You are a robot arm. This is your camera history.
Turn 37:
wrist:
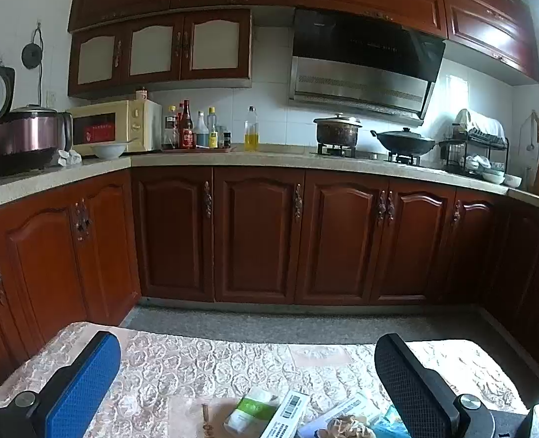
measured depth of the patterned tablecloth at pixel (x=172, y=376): 39 cm
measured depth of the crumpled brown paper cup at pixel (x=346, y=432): 26 cm
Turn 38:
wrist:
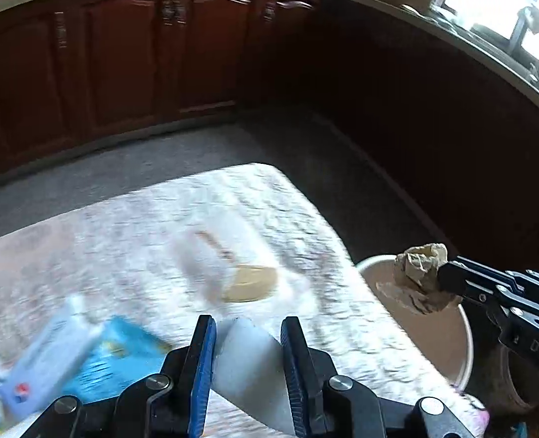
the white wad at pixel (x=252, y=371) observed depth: 11 cm
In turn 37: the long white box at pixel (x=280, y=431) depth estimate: 27 cm
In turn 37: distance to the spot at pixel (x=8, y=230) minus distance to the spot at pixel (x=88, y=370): 46 cm
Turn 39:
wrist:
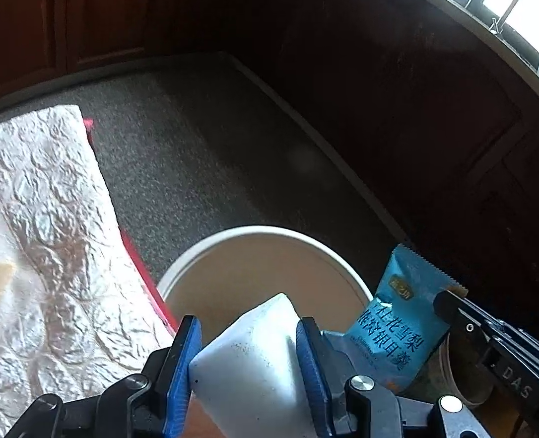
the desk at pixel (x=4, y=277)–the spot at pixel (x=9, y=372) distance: 6 cm
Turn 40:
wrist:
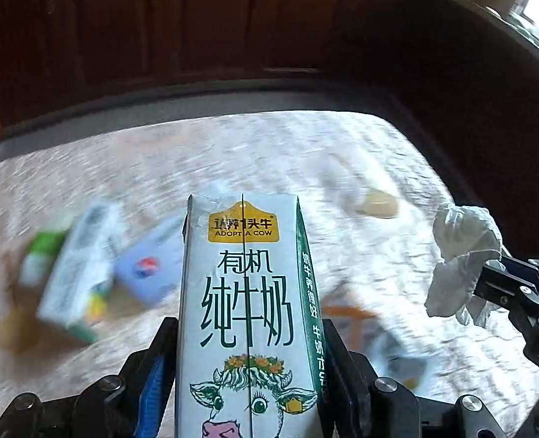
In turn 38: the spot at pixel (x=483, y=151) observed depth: 92 cm
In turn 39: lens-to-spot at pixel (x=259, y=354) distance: 9 cm
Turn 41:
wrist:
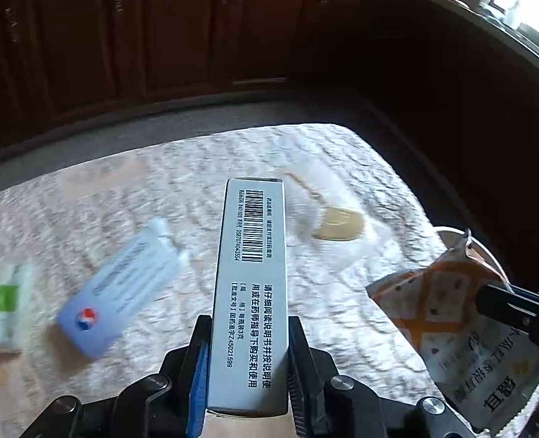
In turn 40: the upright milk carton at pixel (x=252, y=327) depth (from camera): 9 cm
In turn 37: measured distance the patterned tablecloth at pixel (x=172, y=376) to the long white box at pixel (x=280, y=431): 20 cm
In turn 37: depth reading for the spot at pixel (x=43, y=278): 68 cm
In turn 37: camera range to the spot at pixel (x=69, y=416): 6 cm
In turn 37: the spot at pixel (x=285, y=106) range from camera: 177 cm
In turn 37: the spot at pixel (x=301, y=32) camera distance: 145 cm
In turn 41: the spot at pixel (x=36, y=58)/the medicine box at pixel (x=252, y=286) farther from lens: The spot at pixel (x=36, y=58)
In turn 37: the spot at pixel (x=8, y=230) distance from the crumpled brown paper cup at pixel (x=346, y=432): 80 cm
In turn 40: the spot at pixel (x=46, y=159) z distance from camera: 29 cm
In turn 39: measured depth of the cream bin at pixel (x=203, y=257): 30 cm
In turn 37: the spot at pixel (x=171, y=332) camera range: 128 cm
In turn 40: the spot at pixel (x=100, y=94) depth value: 109 cm
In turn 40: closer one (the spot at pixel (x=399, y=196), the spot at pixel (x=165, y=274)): The spot at pixel (x=165, y=274)
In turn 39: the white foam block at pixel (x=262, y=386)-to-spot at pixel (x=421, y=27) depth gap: 65 cm
